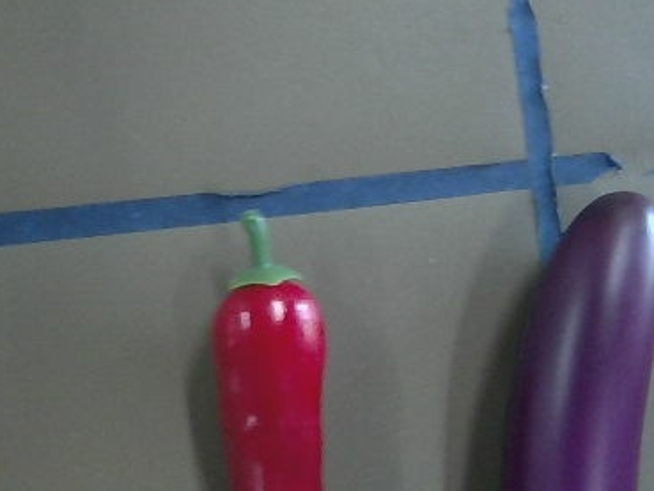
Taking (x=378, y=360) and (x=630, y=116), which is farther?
(x=630, y=116)

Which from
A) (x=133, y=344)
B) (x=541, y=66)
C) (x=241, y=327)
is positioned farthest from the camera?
(x=541, y=66)

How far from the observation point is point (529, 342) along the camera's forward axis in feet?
0.835

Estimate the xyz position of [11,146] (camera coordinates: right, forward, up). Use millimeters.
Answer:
(-95, 257, 30)

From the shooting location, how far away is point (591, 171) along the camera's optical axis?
11.33 inches

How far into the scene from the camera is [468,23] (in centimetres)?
28.6

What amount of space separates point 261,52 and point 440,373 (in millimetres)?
120

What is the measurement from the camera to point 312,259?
0.268m

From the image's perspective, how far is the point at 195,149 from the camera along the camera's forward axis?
0.266m

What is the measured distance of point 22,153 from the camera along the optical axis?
10.12 inches

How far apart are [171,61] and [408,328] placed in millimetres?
114

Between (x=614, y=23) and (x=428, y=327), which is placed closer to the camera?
(x=428, y=327)

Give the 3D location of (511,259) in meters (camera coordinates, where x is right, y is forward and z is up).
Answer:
(0.063, 0.279, -0.005)

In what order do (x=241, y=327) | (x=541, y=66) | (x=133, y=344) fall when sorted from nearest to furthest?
(x=241, y=327)
(x=133, y=344)
(x=541, y=66)

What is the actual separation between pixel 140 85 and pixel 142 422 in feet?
0.344

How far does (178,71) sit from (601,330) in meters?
0.155

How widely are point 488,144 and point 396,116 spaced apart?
0.033 m

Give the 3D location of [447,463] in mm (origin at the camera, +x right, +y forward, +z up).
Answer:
(40, 268, -72)

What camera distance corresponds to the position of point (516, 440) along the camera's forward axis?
248 millimetres

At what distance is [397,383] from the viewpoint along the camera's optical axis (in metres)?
0.268

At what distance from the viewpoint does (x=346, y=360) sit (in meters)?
0.266

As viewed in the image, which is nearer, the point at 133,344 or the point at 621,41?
the point at 133,344

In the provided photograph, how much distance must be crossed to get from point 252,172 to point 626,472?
0.491 ft
